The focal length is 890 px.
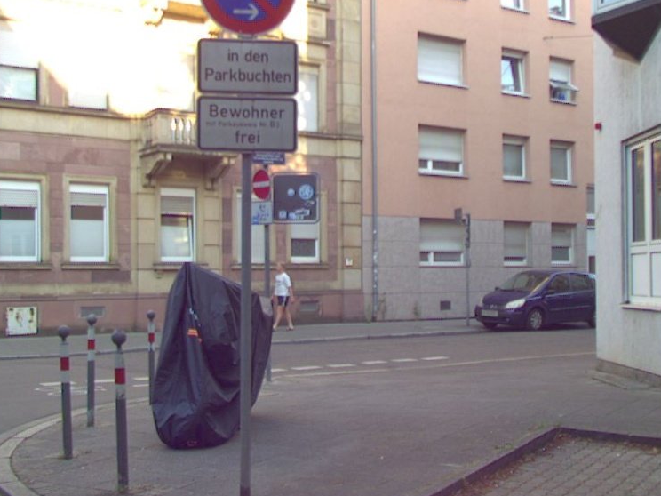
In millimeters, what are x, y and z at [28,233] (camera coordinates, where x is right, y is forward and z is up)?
(-6950, 20121, 323)

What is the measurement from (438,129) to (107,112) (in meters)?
10.7

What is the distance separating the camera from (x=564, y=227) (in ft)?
100

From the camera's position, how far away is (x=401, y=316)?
1023 inches

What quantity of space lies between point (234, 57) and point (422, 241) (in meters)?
22.0

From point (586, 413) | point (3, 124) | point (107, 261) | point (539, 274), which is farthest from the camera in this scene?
point (539, 274)

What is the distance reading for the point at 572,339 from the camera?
21317 mm

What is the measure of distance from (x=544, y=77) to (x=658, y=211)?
64.8 ft

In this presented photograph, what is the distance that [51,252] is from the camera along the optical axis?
20.2m

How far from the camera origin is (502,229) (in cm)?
2852

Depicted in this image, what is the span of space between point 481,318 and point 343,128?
20004 mm

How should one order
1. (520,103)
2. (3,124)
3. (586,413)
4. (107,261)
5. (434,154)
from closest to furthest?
(586,413) → (3,124) → (107,261) → (434,154) → (520,103)

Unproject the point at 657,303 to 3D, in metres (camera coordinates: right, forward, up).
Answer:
(3.95, 10.94, -0.66)

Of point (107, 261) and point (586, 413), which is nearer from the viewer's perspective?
point (586, 413)

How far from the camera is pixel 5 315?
19.4m

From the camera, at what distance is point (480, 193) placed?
27924 millimetres

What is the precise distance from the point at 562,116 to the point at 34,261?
18404 millimetres

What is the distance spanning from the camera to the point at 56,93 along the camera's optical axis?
20336mm

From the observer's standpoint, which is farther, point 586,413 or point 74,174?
point 74,174

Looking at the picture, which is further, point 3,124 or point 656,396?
point 3,124

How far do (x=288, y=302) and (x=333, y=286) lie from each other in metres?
2.63

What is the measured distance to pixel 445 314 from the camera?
27.0 m

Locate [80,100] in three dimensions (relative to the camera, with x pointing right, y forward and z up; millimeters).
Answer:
(-5948, 20814, 3414)
